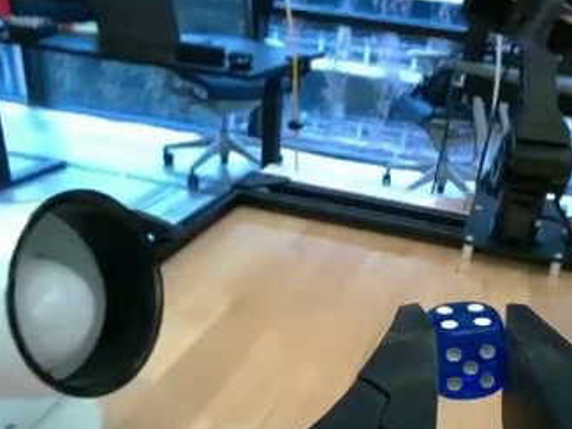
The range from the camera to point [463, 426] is 0.41 m.
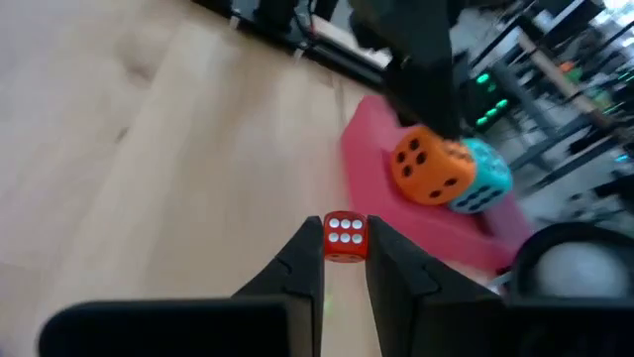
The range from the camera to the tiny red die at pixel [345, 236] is 0.10 m.
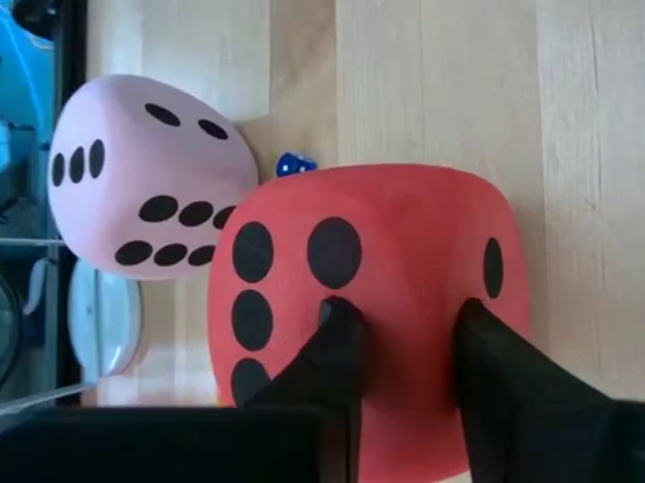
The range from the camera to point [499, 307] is 0.11 m.
